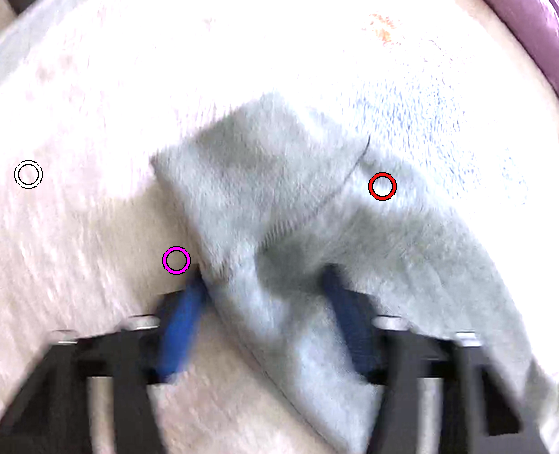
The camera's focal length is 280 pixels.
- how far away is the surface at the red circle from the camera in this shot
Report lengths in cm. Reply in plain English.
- Around 14.0 cm.
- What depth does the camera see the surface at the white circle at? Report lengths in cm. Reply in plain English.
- It's roughly 12.2 cm from the lens.
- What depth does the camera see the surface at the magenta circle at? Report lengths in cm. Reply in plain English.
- It's 13.1 cm away.
